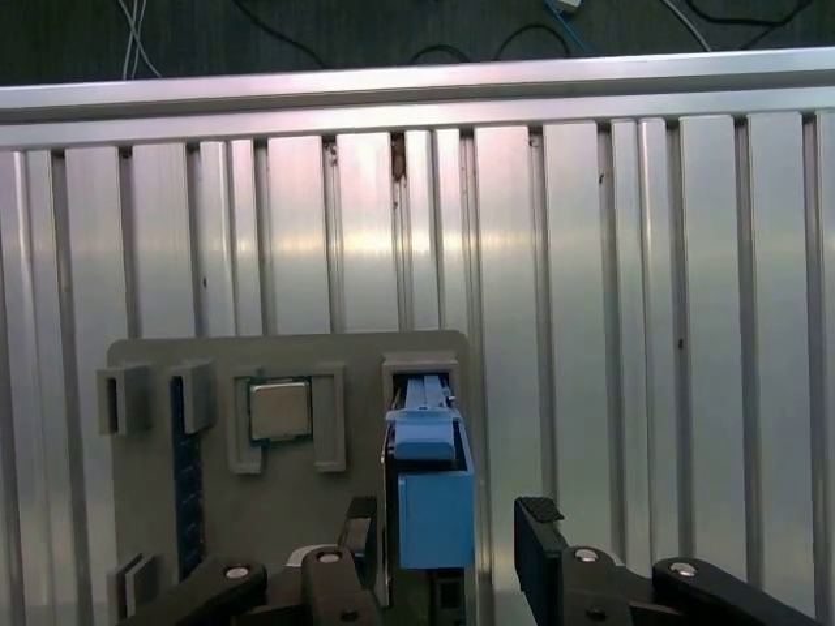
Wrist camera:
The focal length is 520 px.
1. Estimate how far from the lens the slatted metal table near (652, 326) is. Answer in centimetres. It may not be in the frame, in which case answer 'can't see it'.
30.3 cm
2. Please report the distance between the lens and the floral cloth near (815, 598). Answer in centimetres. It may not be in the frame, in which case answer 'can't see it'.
can't see it
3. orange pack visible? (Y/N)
N
